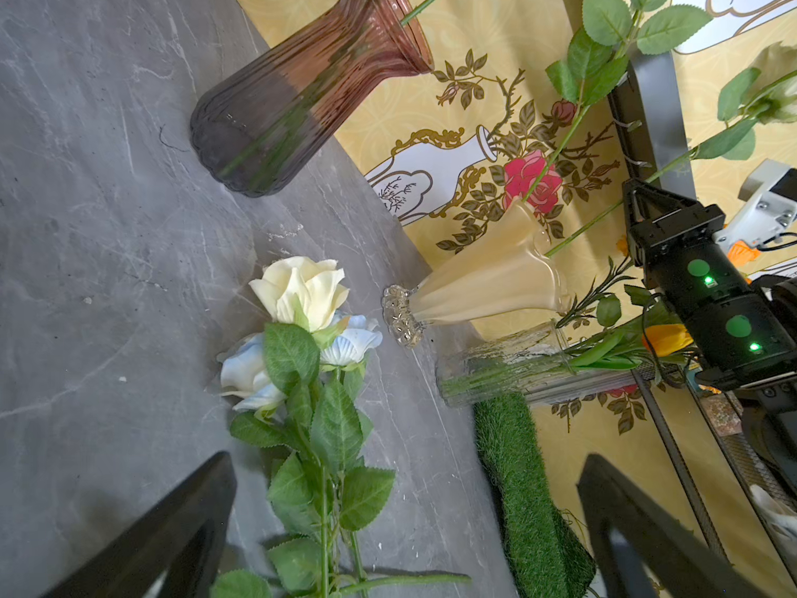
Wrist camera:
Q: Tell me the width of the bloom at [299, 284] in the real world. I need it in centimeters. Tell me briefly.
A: Approximately 6.1 cm.
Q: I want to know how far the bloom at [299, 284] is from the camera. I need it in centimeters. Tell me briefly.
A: Maybe 27.6 cm.
